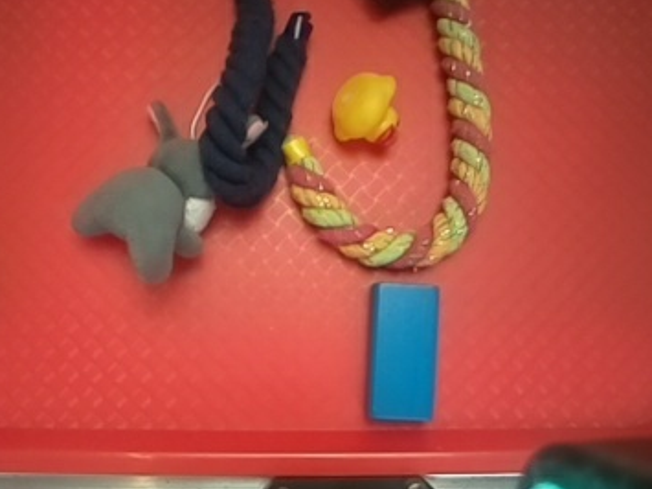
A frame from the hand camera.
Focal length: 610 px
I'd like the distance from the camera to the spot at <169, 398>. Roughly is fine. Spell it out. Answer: two hundred seventy-four millimetres
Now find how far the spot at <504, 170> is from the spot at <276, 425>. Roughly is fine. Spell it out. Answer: one hundred sixty-seven millimetres
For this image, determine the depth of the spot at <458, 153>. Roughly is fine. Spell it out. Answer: two hundred ninety-seven millimetres
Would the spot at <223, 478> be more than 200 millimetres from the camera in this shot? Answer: yes
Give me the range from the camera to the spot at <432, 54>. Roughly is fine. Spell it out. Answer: three hundred fourteen millimetres
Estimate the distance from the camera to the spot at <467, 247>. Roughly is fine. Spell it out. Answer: two hundred ninety-eight millimetres
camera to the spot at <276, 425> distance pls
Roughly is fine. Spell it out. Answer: two hundred seventy-six millimetres
